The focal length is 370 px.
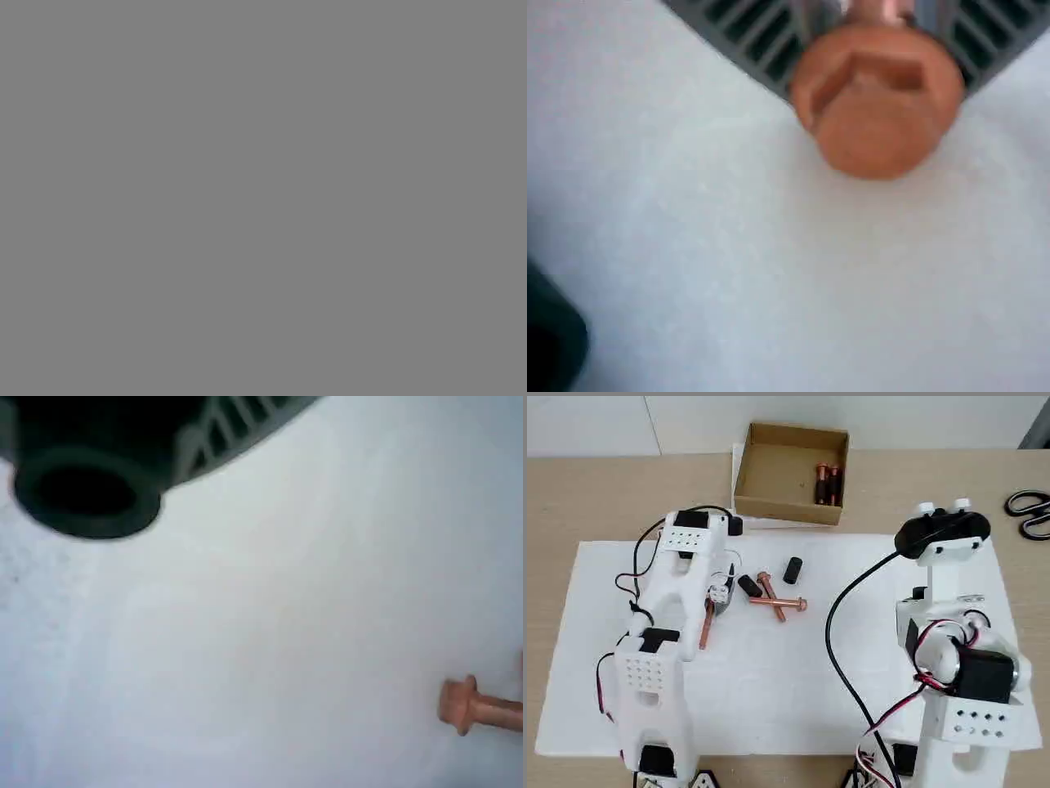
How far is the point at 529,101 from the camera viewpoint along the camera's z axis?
0.122 m
